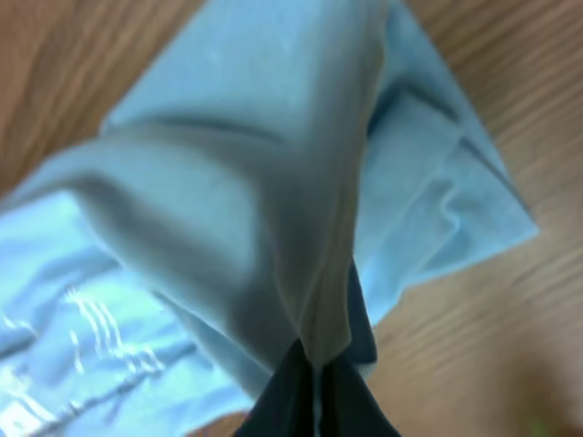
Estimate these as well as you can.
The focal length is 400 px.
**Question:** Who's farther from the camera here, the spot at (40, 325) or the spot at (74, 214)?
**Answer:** Of the spot at (40, 325) and the spot at (74, 214), the more remote from the camera is the spot at (40, 325).

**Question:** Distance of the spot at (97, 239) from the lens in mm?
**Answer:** From the viewpoint of this photo, the spot at (97, 239) is 264 mm away.

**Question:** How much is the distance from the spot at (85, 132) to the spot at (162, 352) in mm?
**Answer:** Measured in 3D, the distance from the spot at (85, 132) to the spot at (162, 352) is 167 mm.

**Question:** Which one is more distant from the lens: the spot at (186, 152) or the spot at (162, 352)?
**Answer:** Given the spot at (186, 152) and the spot at (162, 352), the farther one from the lens is the spot at (162, 352).

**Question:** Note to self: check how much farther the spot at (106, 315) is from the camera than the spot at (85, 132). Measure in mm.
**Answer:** From the viewpoint, the spot at (106, 315) is farther than the spot at (85, 132) by approximately 48 mm.

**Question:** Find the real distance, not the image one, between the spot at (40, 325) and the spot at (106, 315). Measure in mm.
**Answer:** The actual distance between the spot at (40, 325) and the spot at (106, 315) is close to 65 mm.

